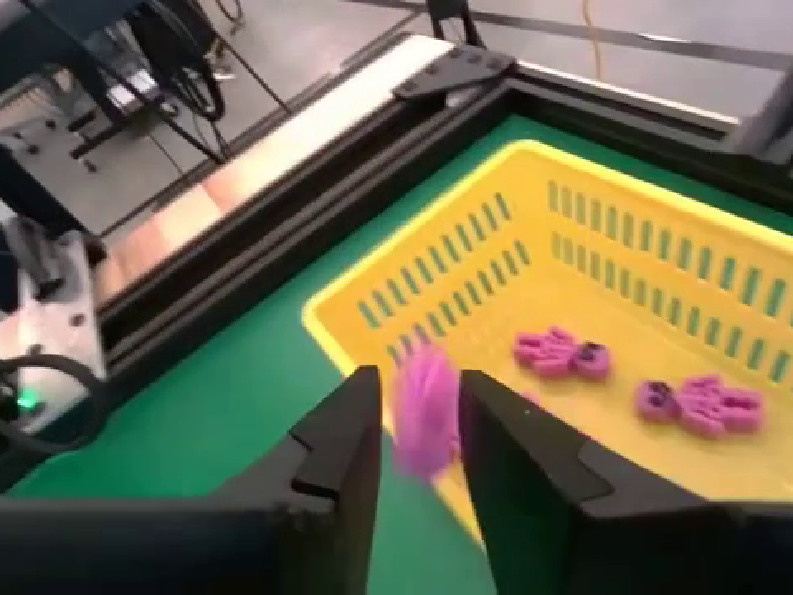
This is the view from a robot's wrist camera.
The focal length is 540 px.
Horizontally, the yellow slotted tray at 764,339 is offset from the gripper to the right.
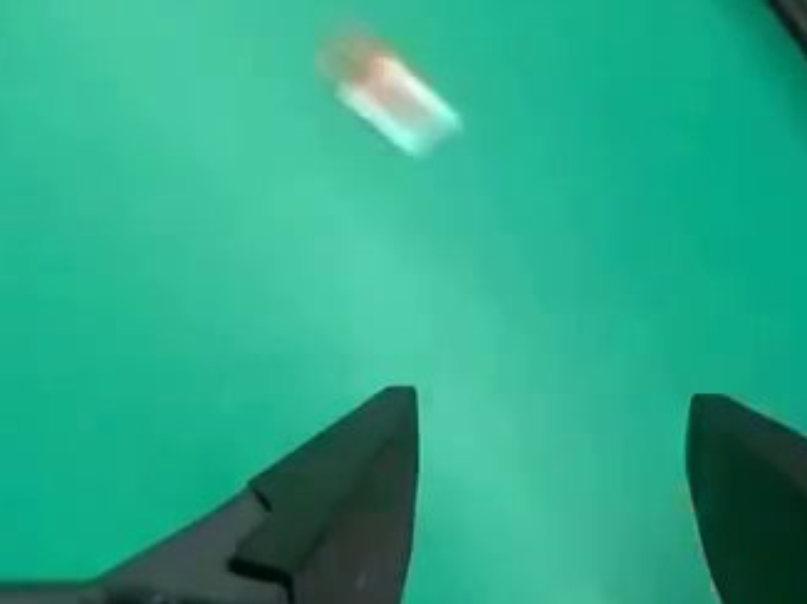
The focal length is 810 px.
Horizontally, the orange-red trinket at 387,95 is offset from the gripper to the left.
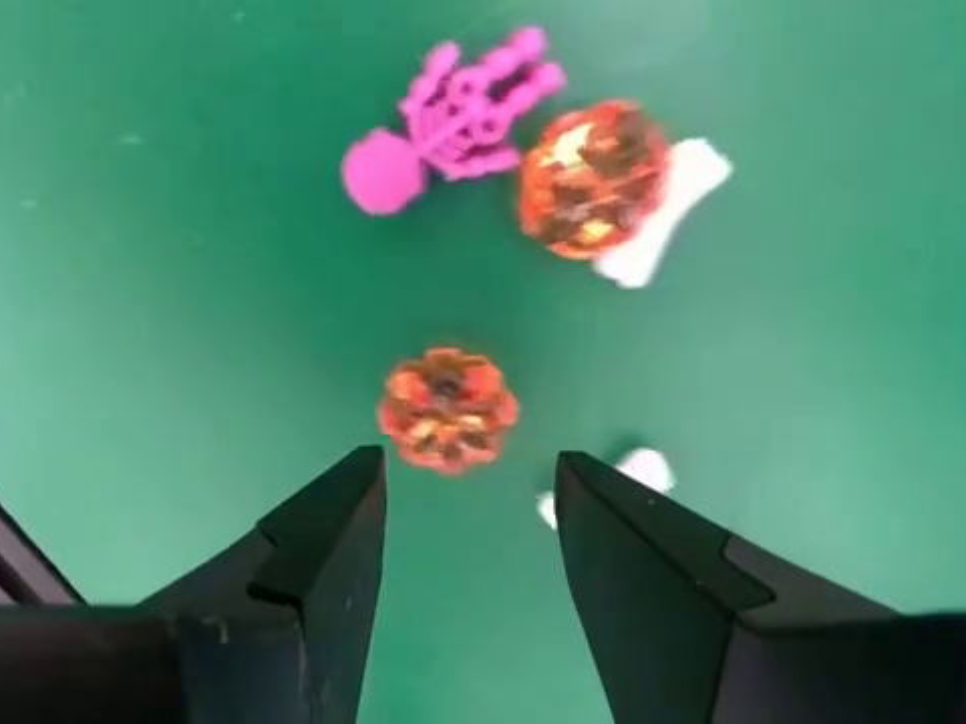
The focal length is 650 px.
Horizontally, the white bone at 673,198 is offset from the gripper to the right.
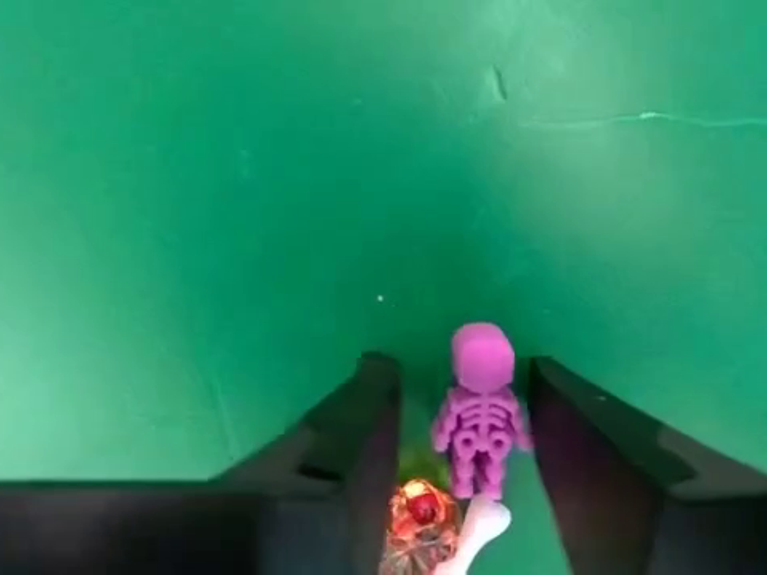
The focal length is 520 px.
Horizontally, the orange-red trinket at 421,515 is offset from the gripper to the left.
